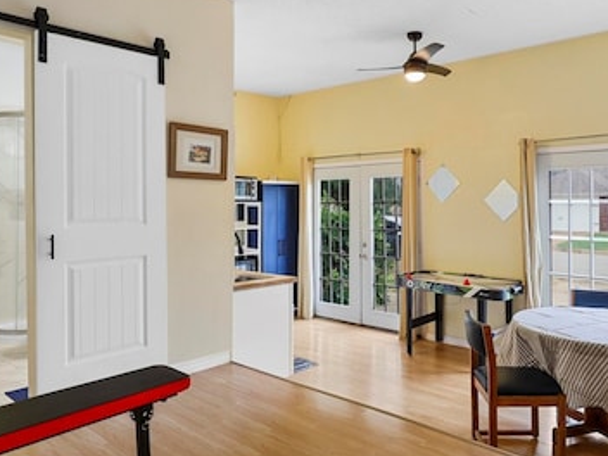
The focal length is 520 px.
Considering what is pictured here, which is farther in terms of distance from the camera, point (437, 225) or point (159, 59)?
point (437, 225)

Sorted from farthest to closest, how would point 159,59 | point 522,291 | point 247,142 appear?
1. point 247,142
2. point 522,291
3. point 159,59

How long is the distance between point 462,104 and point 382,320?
107 inches

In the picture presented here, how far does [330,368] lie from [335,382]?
1.29ft

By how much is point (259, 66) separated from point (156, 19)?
7.72 ft

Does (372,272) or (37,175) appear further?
(372,272)

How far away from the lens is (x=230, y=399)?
3.02 m

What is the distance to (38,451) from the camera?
8.08 ft

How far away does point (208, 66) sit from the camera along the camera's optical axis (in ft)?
12.1

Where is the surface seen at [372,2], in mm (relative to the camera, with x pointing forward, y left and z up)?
(3698, -506, 1653)

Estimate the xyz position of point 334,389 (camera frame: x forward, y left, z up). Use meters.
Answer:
(4.32, -0.26, -1.30)

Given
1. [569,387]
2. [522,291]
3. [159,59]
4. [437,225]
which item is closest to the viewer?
[569,387]

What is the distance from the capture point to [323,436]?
8.21ft

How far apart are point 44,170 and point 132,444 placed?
1512 mm

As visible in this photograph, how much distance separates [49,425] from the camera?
6.00 ft

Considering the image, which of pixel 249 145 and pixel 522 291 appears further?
pixel 249 145

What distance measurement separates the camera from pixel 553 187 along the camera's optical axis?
473 centimetres

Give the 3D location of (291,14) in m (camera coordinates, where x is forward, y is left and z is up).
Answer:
(4.05, 0.09, 1.68)

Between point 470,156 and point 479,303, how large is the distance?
152cm

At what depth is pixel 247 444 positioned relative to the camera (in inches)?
96.5

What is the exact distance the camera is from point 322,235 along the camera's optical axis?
709cm

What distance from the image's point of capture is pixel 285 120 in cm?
737

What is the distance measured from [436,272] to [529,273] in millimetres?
1175
